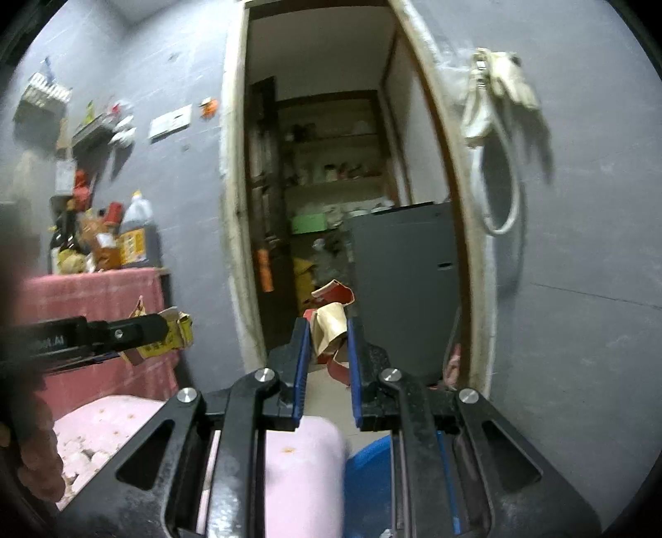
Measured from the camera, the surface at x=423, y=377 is 1049 mm away.
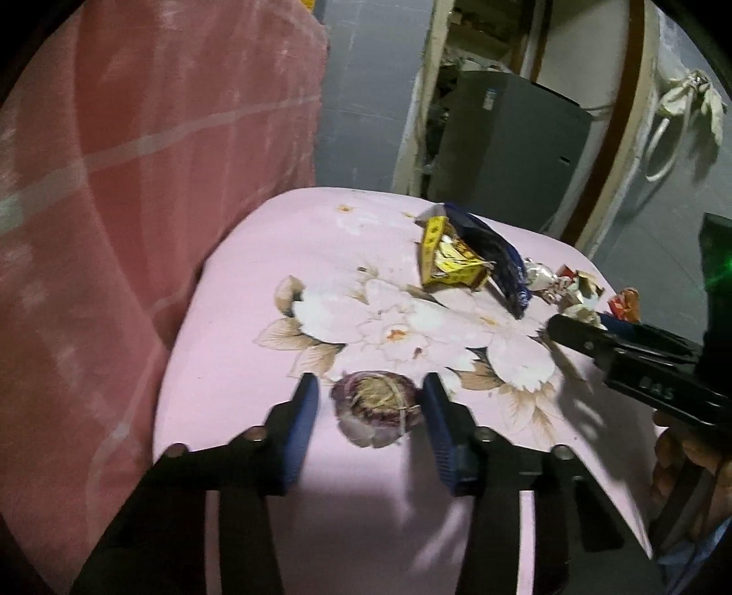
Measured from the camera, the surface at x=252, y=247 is 199 mm away.
